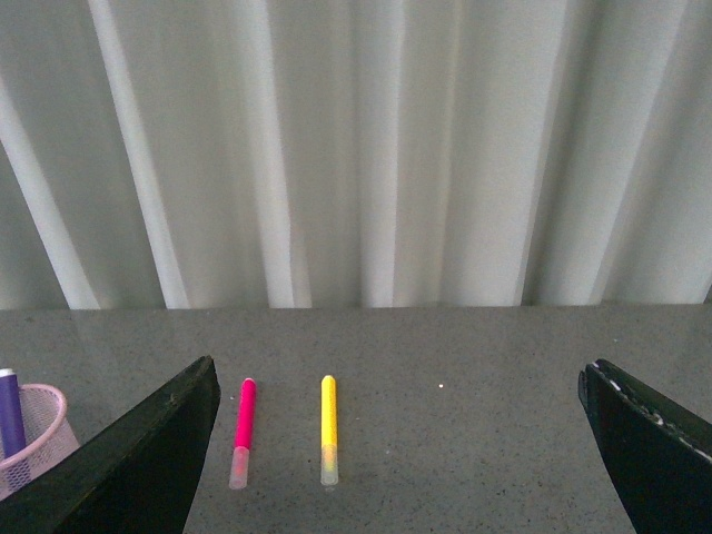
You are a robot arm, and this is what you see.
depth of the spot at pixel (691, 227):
24 inches.
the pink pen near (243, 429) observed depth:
17 inches.
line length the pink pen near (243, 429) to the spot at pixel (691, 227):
25 inches.
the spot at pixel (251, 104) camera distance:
21 inches.
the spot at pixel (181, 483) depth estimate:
3 inches.
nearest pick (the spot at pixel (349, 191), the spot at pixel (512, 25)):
The spot at pixel (512, 25).
